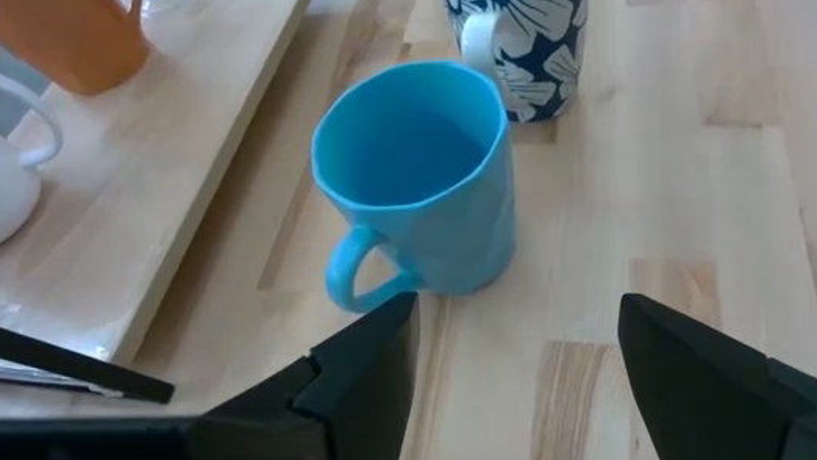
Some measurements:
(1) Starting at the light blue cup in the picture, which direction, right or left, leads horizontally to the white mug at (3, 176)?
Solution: left
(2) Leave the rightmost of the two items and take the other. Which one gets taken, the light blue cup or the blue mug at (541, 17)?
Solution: the light blue cup
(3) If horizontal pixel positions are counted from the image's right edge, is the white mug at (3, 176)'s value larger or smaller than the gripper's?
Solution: larger
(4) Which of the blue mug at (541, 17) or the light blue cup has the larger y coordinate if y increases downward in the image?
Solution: the light blue cup
